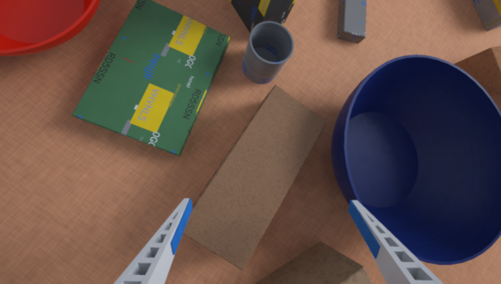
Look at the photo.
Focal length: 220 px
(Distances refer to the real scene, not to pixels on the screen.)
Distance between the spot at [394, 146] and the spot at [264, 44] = 19 cm
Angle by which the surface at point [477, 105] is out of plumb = 12°
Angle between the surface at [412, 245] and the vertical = 20°
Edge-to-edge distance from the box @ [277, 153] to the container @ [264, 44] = 2 cm
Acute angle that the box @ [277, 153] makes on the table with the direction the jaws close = 58°
